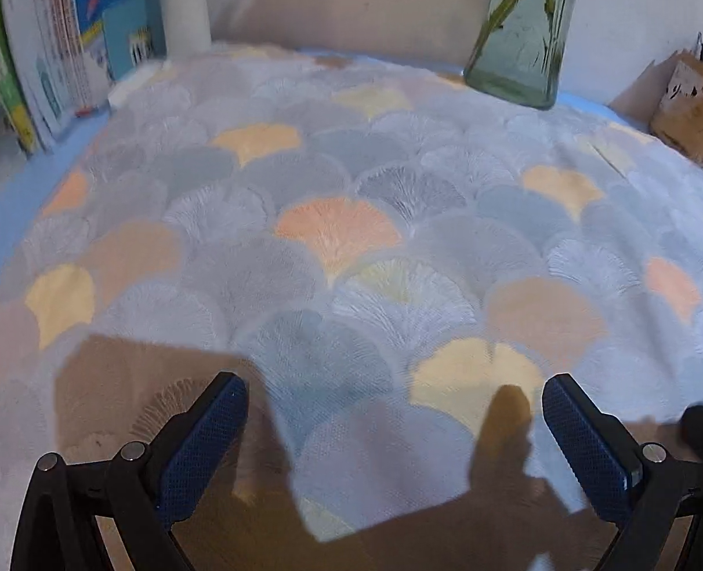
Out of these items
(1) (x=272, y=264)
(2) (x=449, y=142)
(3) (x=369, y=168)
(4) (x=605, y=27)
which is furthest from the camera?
(4) (x=605, y=27)

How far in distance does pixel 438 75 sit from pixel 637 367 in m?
0.30

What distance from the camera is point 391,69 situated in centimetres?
28.6

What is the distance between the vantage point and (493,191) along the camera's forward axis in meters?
0.18

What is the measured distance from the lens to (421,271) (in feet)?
0.48

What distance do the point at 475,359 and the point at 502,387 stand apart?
1.5 centimetres

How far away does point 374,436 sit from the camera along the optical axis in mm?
107

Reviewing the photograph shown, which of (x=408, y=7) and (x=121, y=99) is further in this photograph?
(x=408, y=7)

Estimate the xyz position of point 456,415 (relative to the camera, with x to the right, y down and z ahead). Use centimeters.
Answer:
(3.4, 4.4, 11.1)

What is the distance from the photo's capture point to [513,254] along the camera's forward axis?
153 millimetres

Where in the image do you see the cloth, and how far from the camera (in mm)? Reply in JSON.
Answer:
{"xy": [338, 234], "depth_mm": 157}

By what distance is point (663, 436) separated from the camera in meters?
0.10

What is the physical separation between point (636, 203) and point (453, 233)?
0.510 feet

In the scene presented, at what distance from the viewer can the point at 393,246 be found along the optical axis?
6.06 inches

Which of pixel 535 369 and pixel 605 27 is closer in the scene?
pixel 535 369

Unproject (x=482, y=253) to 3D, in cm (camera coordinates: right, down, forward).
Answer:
(5.9, -1.4, 15.4)

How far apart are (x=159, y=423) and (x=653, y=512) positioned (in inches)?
5.52

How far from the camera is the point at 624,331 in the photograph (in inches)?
5.06
